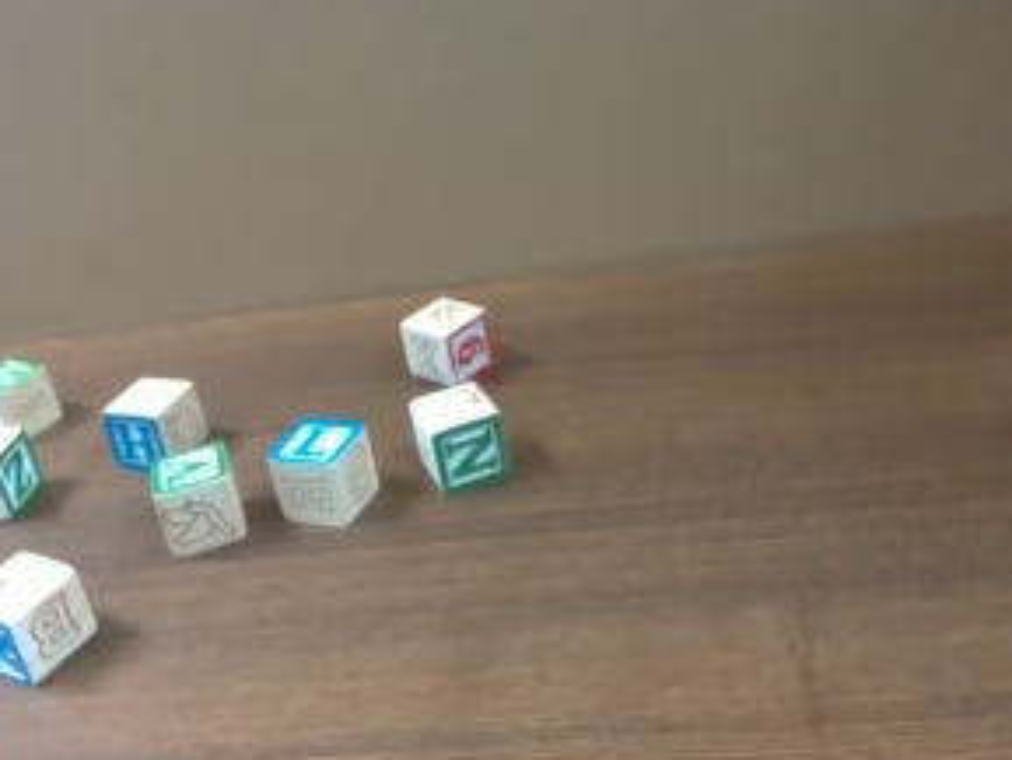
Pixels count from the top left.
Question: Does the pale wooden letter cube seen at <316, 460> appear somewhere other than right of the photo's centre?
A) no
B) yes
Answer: B

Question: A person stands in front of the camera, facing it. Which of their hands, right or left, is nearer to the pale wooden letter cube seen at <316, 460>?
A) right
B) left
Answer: A

